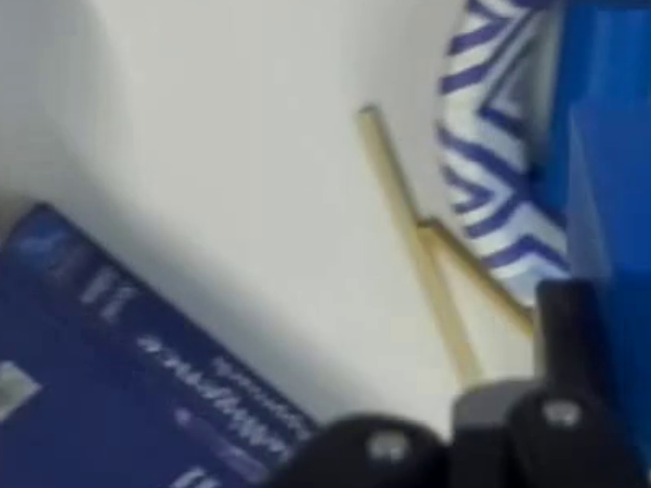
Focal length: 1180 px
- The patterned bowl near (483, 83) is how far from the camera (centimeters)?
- Estimated at 32.0 cm.
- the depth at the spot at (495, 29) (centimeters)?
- Close to 31.1 cm.
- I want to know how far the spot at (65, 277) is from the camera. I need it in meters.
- Approximately 0.390 m.
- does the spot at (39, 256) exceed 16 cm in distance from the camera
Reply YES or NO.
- YES
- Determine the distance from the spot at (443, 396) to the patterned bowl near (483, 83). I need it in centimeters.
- They're about 13.2 cm apart.
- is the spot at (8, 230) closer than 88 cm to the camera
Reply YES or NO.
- YES
